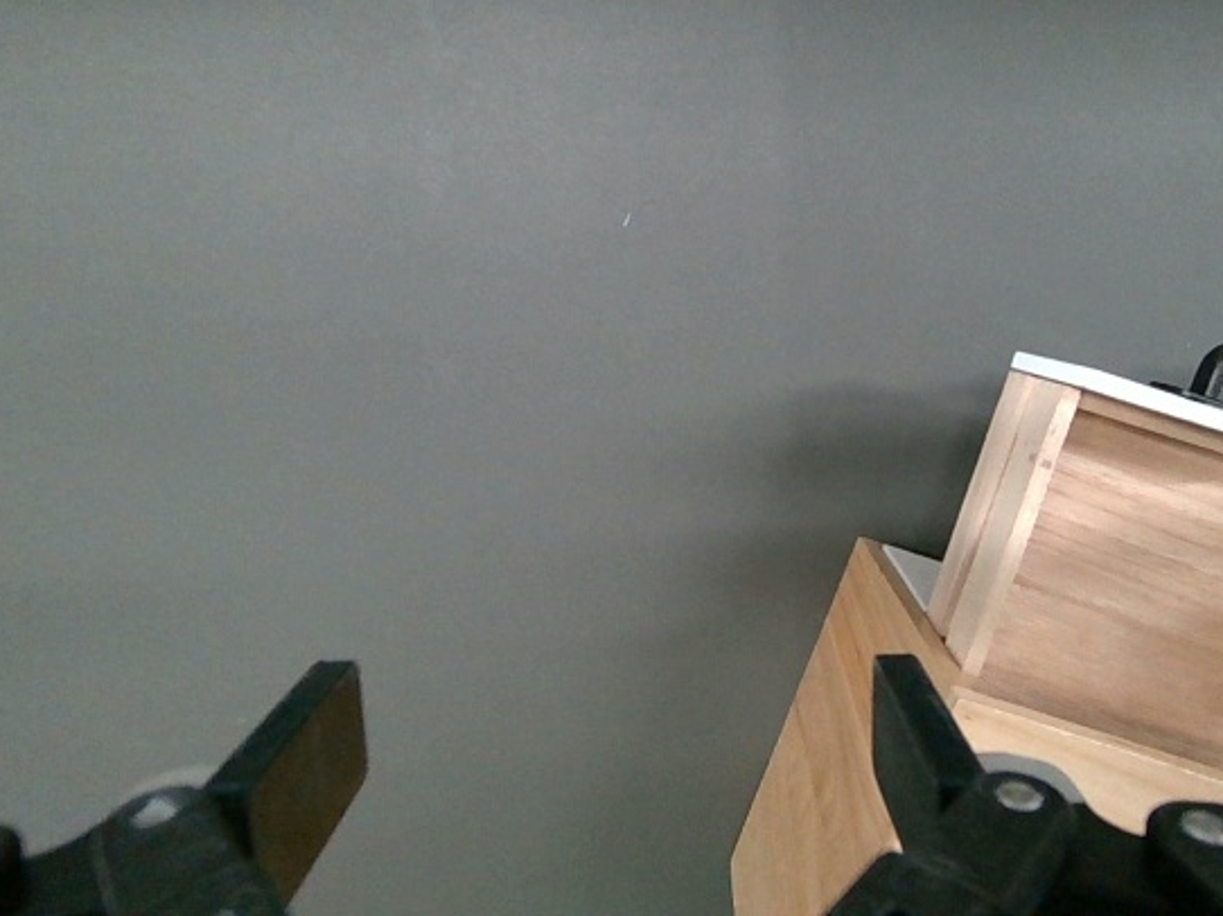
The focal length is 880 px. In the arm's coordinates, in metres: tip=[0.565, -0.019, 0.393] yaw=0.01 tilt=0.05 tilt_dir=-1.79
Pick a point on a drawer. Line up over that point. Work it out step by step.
Drawer: at (1167, 556)
Spot straight below the gripper: (668, 396)
Error right in the picture: about 0.259 m
Error up in the picture: about -0.072 m
Picture right, in the arm's axes = (cos(yaw), sin(yaw)) = (cos(0.01), sin(0.01)) = (1.000, 0.010)
Picture up, in the arm's axes = (-sin(yaw), cos(yaw)) = (-0.010, 1.000)
Move = error right * picture right + error up * picture up = 0.259 * (1.000, 0.010) + (-0.072) * (-0.010, 1.000) = (0.260, -0.069) m
New position = tip + move = (0.565, -0.019) + (0.260, -0.069) = (0.825, -0.088) m
Length of the move = sqrt(0.260^2 + (-0.069)^2) = 0.269 m
Lined up before the move (within 0.02 m)? 0.269 >= 0.02, so no
